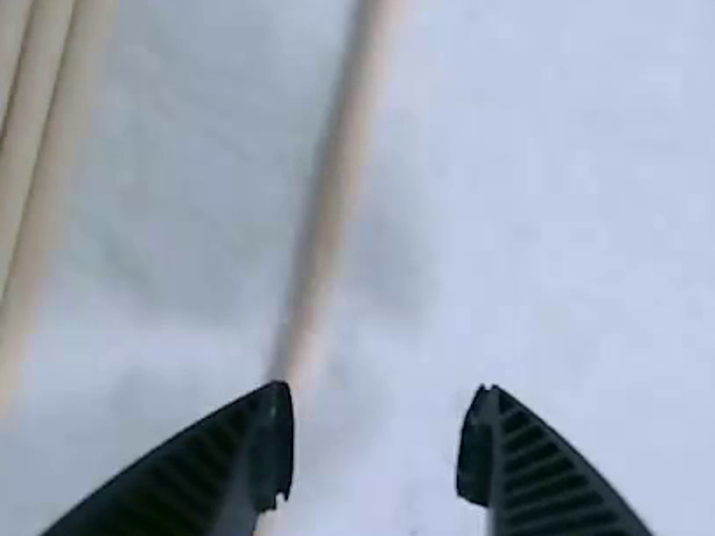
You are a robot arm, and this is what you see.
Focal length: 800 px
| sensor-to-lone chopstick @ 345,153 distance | 14.4 cm |
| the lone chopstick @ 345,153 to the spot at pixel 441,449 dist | 7.0 cm |
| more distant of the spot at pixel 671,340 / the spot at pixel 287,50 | the spot at pixel 671,340 |
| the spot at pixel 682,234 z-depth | 16.0 cm |
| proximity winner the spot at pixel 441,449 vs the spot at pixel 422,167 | the spot at pixel 422,167 |
